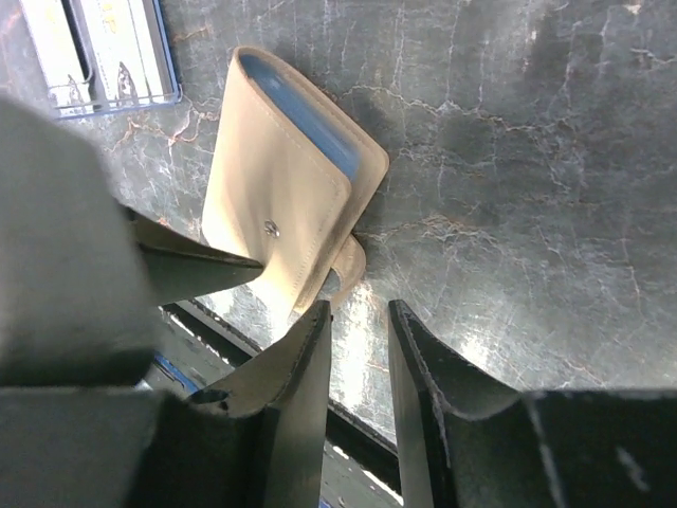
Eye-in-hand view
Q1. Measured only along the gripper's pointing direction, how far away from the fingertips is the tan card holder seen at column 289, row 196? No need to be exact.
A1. 5 cm

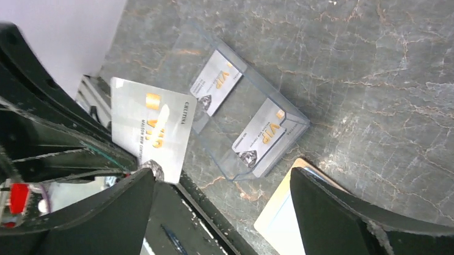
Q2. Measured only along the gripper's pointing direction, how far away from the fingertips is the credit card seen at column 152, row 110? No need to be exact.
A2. 4 cm

